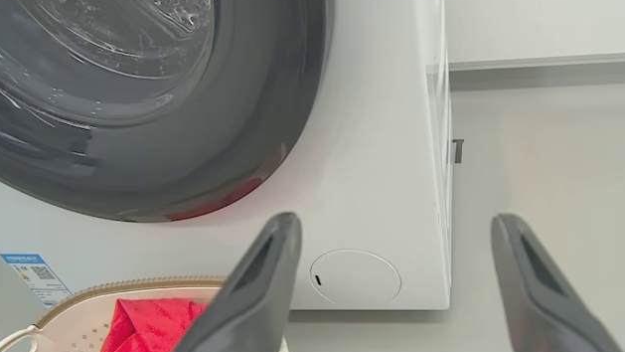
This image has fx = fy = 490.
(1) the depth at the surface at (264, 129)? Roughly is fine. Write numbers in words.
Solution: three hundred eighty-five millimetres
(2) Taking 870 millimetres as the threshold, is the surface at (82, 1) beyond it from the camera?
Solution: no
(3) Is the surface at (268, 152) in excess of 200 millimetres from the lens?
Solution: yes
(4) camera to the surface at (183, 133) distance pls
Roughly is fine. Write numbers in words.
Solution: four hundred eighteen millimetres
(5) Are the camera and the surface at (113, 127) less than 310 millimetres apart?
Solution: no
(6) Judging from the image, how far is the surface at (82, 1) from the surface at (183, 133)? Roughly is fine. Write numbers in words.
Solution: one hundred fifty-three millimetres
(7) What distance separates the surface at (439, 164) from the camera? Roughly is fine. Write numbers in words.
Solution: four hundred fifty-three millimetres
